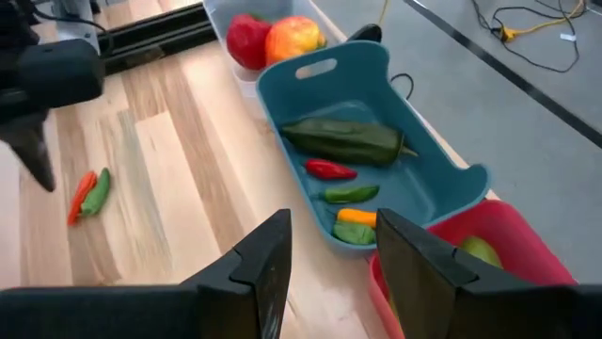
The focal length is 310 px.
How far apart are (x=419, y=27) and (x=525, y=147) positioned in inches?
36.33

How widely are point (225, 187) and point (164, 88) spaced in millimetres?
184

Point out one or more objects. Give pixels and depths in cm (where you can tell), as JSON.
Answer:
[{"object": "teal basket", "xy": [376, 179], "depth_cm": 32.3}, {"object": "red apple", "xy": [246, 40], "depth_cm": 36.3}, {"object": "dark green pepper", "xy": [343, 140], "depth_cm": 31.5}, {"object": "pale basket", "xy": [227, 12]}, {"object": "peach", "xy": [293, 39], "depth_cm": 33.2}, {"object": "red basket", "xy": [508, 247], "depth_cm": 24.5}]

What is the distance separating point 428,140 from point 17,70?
0.314 meters

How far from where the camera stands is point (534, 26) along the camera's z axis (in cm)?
175.5

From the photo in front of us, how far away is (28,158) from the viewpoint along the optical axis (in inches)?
8.62

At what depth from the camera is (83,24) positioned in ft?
1.439

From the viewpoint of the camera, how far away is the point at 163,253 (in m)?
0.290

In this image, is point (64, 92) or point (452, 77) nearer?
point (64, 92)

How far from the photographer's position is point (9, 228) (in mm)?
308

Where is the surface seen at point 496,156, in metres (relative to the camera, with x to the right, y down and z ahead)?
(0.812, -0.061, 1.297)

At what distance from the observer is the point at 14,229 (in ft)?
1.009

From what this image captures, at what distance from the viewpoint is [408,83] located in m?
1.546

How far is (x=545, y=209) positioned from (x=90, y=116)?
1436 mm

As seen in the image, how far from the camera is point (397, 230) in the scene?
0.086 m

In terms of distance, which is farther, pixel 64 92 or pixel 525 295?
pixel 64 92

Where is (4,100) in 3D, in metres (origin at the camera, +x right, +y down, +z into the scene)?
(-0.192, -0.045, 0.193)
